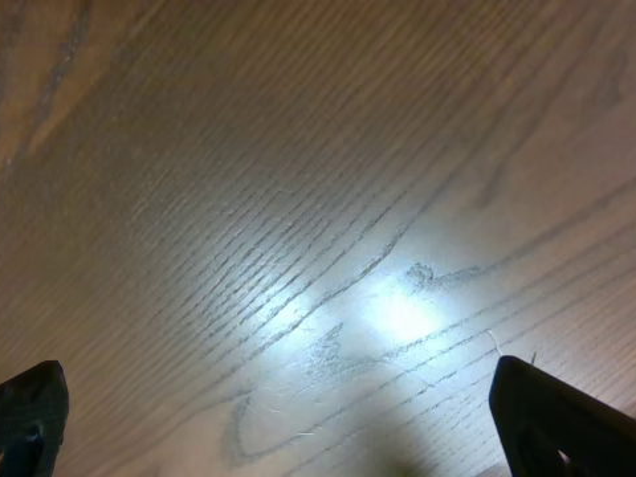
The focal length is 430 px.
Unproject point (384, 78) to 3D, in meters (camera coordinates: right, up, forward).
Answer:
(0.031, 0.075, 0.205)

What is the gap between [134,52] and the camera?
0.613 ft

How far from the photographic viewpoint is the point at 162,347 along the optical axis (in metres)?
0.246

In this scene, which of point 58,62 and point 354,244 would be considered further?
point 354,244

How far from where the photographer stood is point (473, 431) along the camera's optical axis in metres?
0.297

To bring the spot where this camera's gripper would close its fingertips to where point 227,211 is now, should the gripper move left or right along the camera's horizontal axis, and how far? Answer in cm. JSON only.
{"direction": "left", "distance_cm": 3.8}

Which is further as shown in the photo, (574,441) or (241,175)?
(241,175)

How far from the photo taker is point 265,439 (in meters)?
0.281

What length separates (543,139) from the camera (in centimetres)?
22.6

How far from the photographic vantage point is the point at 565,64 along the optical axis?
0.213 metres

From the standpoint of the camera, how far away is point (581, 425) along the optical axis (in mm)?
73

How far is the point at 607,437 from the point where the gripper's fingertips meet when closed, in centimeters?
5.9

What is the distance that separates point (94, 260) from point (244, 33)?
0.140 metres

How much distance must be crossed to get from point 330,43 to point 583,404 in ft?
0.563

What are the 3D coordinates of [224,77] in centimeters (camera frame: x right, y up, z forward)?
(-4.4, 7.5, 19.6)

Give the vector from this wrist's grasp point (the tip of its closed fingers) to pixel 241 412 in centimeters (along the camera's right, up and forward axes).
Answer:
(-3.9, -7.7, 17.6)

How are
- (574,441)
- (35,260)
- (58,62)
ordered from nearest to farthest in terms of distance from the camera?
1. (574,441)
2. (58,62)
3. (35,260)

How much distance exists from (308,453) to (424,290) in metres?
0.139

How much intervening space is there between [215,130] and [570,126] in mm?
176

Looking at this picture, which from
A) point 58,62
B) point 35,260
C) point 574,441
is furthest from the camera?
point 35,260

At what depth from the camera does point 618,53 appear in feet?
0.703

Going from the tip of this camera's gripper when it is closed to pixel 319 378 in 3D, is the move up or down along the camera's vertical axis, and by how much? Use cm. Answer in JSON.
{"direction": "down", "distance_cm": 5.2}

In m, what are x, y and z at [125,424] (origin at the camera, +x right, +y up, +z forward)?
(-0.124, -0.120, 0.265)

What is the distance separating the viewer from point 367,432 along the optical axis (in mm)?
288

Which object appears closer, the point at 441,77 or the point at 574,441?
the point at 574,441

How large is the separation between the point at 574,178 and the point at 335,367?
0.167 m

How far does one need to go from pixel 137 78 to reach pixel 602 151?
0.765 feet
